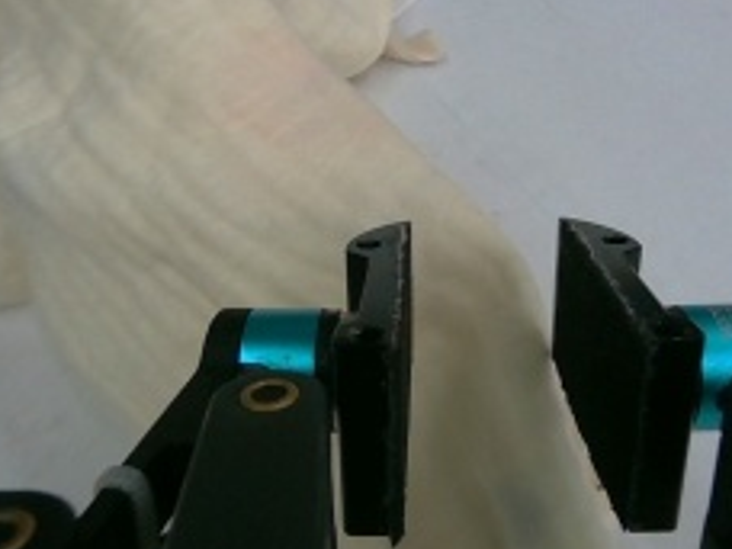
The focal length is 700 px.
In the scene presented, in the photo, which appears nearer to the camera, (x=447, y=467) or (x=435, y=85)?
(x=447, y=467)

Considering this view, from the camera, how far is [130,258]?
191 mm

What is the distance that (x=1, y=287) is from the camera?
203 mm

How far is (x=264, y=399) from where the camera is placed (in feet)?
0.24

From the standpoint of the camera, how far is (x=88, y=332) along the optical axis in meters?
0.19

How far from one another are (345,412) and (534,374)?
0.09 metres

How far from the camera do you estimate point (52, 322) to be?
196 millimetres

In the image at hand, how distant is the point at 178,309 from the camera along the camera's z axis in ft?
0.62

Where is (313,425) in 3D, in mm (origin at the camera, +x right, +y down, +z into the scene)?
(-5, 14, 65)

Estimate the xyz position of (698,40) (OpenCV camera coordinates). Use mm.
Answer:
(122, -86, 245)

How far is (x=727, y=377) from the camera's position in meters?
0.07

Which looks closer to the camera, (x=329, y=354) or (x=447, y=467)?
(x=329, y=354)

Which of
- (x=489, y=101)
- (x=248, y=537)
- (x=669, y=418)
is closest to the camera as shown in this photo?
(x=248, y=537)

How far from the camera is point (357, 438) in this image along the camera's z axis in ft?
0.25

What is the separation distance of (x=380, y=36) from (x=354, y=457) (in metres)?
0.19

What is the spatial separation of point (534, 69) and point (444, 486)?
0.15m

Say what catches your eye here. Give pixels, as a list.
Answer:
- cloth [104, 146]

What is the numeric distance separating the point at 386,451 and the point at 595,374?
3.1 centimetres
